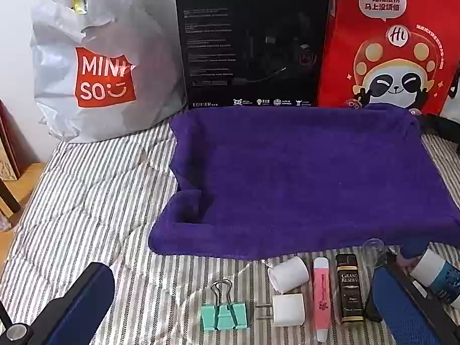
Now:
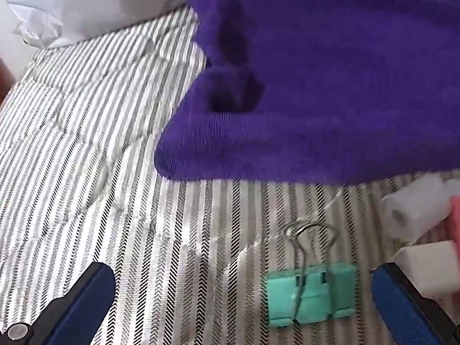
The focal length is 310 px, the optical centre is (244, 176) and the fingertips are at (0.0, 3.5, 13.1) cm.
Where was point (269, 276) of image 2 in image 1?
[203, 306]
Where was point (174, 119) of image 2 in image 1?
[159, 220]
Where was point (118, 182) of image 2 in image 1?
[126, 252]
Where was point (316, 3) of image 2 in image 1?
[260, 125]
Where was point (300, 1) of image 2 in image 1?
[248, 125]
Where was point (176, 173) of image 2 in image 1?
[160, 251]
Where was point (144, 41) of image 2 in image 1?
[140, 150]
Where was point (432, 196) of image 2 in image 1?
[297, 268]
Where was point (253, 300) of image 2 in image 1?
[197, 318]
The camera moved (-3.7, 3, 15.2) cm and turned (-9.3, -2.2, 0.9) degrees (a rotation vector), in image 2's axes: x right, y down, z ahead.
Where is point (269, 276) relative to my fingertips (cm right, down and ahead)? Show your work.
In image 1: (203, 306)
Lens distortion: too large to triangulate
Depth ≈ 14.0 cm
Right of the camera ≈ 1.2 cm
Down from the camera ≈ 4.7 cm
From the fingertips = (right, down, depth) - fingertips = (1.2, 4.7, 14.0) - (0.0, 3.5, 13.1) = (1.2, 1.2, 0.9) cm
Between the fingers? maybe
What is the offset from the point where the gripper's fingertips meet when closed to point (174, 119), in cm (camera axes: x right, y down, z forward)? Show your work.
In image 1: (159, 220)
Lens distortion: too large to triangulate
Depth ≈ 17.8 cm
Right of the camera = (x - centre x) * depth / focal length = (174 - 244) * 17.8 / 310 = -4.0 cm
Down from the camera = (y - centre y) * depth / focal length = (119 - 176) * 17.8 / 310 = -3.3 cm
From the fingertips = (right, down, depth) - fingertips = (-4.0, -3.3, 17.8) - (0.0, 3.5, 13.1) = (-4.0, -6.8, 4.7) cm
Between the fingers? no
